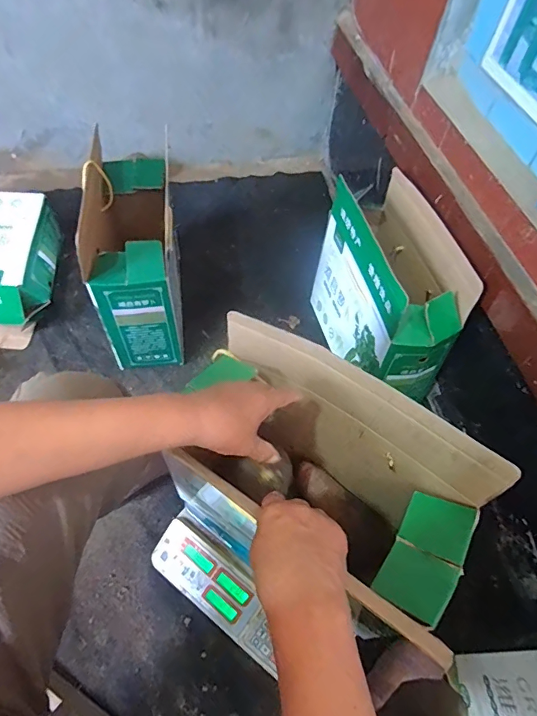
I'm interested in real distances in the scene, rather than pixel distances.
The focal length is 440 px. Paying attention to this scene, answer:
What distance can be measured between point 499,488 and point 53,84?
1302 mm

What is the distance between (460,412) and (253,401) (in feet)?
1.969

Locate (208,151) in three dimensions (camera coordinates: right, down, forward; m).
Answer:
(-0.178, -0.609, 1.315)

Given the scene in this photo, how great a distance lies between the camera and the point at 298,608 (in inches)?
11.93

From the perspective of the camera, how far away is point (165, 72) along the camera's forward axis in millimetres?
1146

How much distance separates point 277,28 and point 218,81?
0.630 ft

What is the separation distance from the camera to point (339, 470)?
64.0 cm

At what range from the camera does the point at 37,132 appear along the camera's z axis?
1.197m

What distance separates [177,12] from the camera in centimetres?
104.7

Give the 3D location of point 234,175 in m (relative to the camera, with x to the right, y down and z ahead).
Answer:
(-0.102, -0.539, 1.314)

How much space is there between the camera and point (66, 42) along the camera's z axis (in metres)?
1.049

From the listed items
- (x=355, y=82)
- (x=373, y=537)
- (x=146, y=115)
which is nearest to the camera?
(x=373, y=537)

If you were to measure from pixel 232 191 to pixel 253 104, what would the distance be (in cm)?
23.4

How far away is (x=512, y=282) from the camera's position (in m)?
0.639

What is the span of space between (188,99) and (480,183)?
0.853 m

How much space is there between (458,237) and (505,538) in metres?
0.526

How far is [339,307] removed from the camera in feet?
3.091

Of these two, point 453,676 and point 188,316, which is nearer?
point 453,676

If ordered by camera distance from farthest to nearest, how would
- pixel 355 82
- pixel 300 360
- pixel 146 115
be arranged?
1. pixel 146 115
2. pixel 355 82
3. pixel 300 360

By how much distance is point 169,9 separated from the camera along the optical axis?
104.0 cm

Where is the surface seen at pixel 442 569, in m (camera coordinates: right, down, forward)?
(0.182, 0.221, 0.464)

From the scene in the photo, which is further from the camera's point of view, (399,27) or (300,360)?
(399,27)

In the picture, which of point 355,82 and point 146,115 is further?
point 146,115
